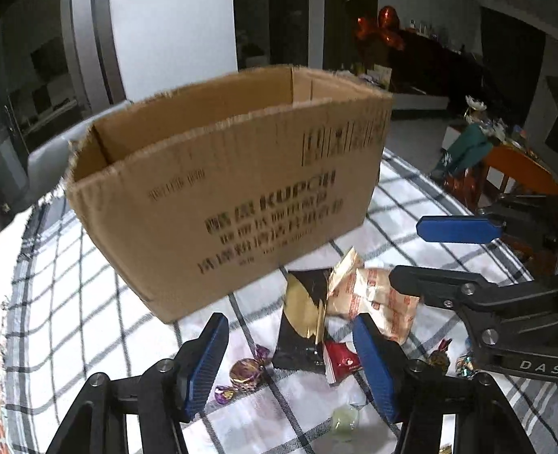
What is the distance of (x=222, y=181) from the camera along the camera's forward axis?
0.446 ft

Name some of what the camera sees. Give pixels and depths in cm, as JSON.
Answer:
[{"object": "checked tablecloth", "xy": [91, 303], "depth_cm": 20.9}, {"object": "small red packet", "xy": [342, 363], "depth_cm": 15.3}, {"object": "tan snack packet", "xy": [374, 298], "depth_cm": 17.2}, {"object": "open cardboard box", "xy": [228, 189], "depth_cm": 14.2}, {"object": "black-and-gold packet", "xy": [297, 303], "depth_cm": 19.1}]

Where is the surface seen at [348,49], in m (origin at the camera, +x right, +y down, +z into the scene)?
(0.647, -1.790, 1.952)

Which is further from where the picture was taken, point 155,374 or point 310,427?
point 310,427

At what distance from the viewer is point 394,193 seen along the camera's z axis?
12.25 inches

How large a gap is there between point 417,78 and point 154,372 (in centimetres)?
335.6

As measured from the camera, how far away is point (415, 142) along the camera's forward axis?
79.28 inches

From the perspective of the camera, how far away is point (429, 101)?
236.9 cm

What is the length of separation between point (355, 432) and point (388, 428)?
26 mm

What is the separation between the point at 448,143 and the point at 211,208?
2.035 metres

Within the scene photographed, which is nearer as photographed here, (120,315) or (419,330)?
(419,330)

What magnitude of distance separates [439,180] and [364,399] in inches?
18.66

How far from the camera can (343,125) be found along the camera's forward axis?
6.14 inches

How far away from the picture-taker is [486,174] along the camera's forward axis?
1.290ft

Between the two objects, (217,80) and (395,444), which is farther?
(217,80)

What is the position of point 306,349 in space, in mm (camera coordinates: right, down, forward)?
(19, 86, 160)

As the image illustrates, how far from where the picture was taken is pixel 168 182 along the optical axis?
11.7 cm

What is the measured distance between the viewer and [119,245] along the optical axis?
0.393ft
